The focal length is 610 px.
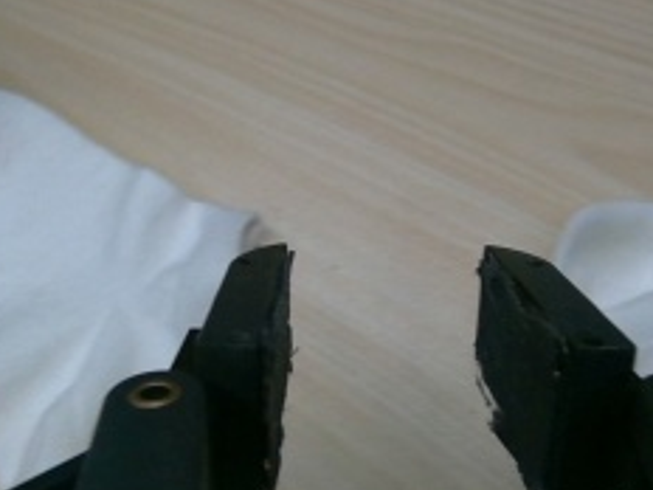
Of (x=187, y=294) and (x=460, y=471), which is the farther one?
(x=187, y=294)

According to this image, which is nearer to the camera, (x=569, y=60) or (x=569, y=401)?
(x=569, y=401)

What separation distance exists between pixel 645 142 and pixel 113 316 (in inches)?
6.72

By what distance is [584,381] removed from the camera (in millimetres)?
69

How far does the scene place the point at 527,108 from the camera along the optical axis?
0.206m

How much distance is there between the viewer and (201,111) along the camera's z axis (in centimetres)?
21.8

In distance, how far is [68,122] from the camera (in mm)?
221

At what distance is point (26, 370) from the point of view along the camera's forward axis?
0.540 feet

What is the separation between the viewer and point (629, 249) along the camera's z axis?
15.5 cm

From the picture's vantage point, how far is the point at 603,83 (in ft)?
0.688

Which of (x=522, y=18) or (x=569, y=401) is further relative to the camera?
(x=522, y=18)

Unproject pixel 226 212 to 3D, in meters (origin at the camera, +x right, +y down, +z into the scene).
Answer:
(-0.030, -0.010, 0.183)

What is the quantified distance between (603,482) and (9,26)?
0.912ft

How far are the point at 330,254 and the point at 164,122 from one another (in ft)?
0.275

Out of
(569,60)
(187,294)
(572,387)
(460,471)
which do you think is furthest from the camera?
(569,60)

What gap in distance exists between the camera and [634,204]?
0.156 metres

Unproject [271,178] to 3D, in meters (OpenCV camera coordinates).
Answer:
(-0.017, -0.021, 0.197)

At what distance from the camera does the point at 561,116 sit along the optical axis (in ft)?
0.663

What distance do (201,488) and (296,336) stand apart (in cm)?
10.8

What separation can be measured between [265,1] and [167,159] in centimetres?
9.0

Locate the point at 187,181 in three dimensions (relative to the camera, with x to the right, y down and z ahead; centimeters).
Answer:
(-4.5, -2.1, 20.0)

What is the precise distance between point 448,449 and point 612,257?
6.3cm

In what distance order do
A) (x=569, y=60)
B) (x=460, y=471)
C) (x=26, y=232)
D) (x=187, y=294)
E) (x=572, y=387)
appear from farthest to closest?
1. (x=569, y=60)
2. (x=26, y=232)
3. (x=187, y=294)
4. (x=460, y=471)
5. (x=572, y=387)
